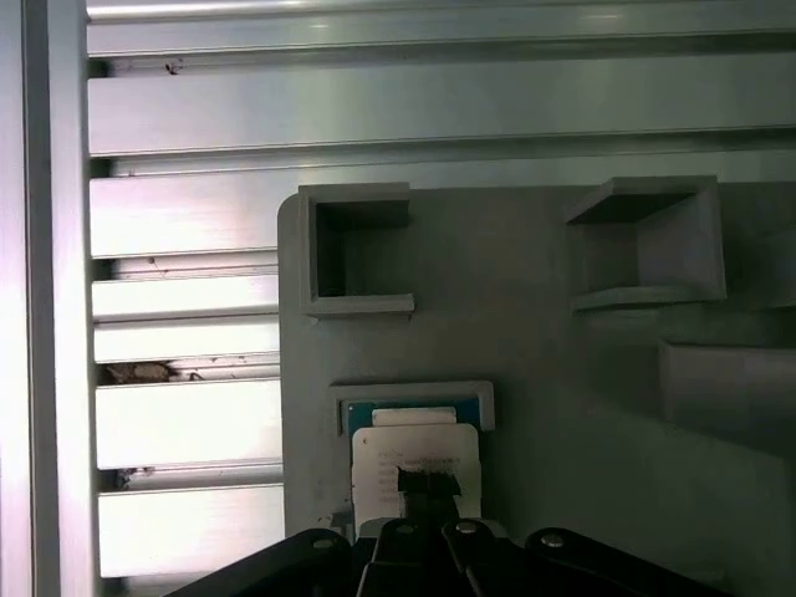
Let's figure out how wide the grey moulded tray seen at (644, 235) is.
1.9 inches
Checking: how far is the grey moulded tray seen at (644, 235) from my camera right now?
7.0 inches
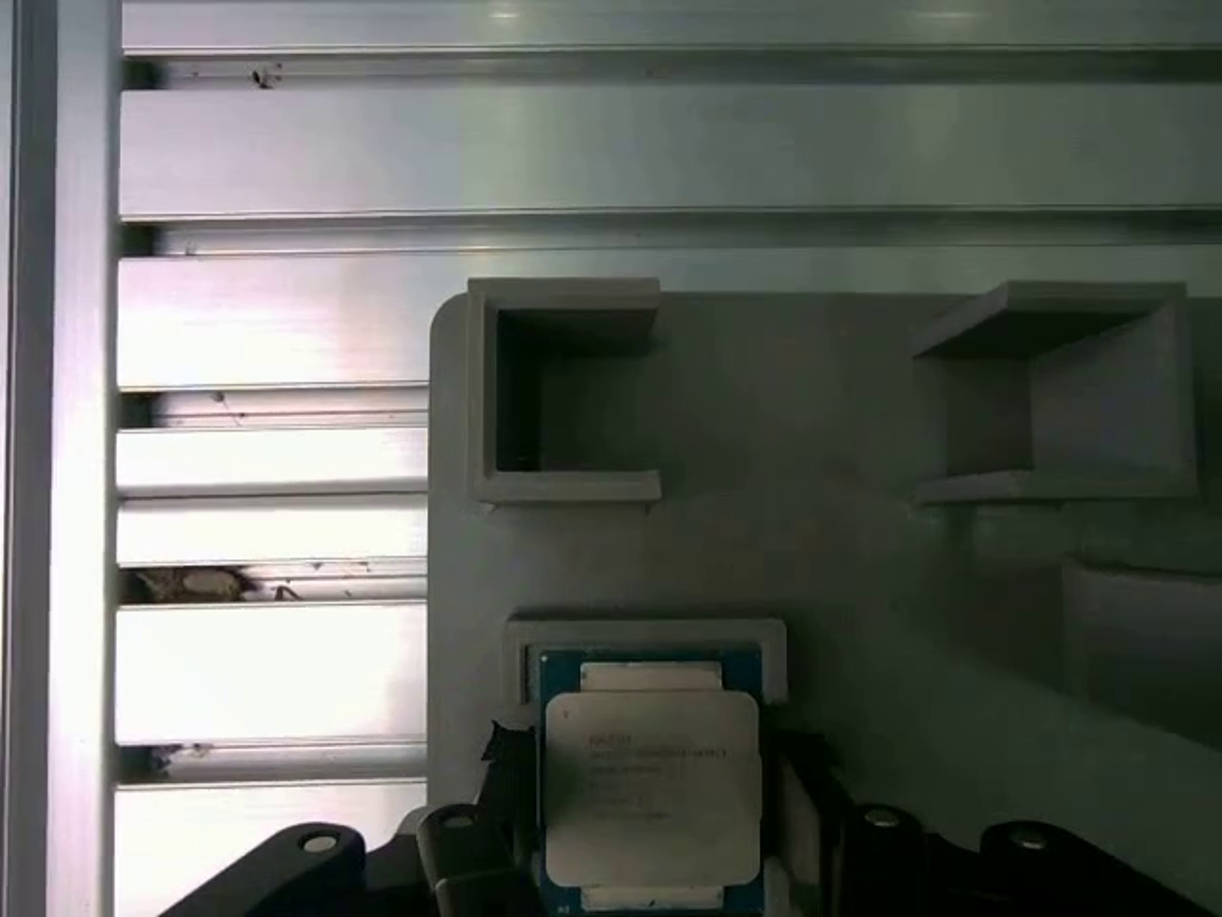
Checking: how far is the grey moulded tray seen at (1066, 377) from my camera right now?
6.1 inches
